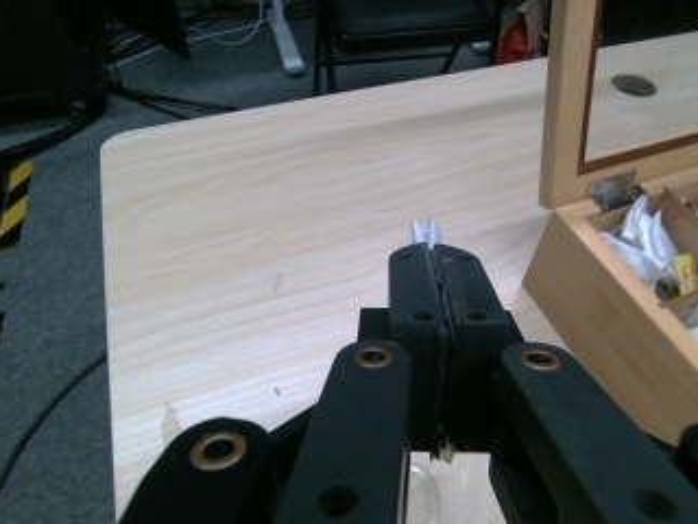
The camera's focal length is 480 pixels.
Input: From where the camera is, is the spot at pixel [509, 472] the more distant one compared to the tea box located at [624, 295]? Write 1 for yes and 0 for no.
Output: 0
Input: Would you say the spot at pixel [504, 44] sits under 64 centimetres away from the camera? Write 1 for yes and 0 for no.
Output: 0
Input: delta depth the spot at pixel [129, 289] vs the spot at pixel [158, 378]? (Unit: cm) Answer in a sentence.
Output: The gap is 4.5 centimetres.
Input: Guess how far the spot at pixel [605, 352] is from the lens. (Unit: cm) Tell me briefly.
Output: Estimated at 26.4 centimetres.
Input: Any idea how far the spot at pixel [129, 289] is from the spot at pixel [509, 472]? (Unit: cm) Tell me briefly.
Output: Best guess: 32.1 centimetres.
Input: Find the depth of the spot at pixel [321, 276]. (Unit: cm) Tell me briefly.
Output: Roughly 34.2 centimetres.
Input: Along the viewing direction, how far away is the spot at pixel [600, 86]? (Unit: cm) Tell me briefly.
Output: 26.4 centimetres, roughly.
